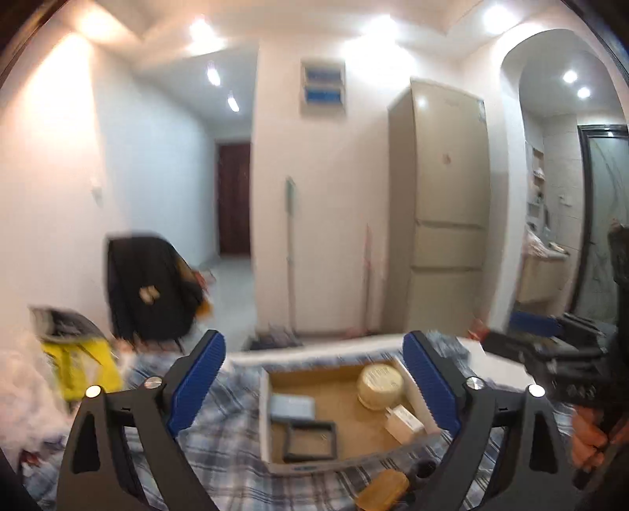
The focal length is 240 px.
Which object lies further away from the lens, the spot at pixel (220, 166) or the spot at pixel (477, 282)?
the spot at pixel (220, 166)

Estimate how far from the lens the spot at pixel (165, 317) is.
1.18 metres

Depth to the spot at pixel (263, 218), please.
1.60 metres

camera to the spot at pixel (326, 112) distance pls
1.43 metres

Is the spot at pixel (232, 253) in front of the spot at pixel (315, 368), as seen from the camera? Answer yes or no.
no

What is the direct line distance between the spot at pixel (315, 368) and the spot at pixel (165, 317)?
1.18 metres

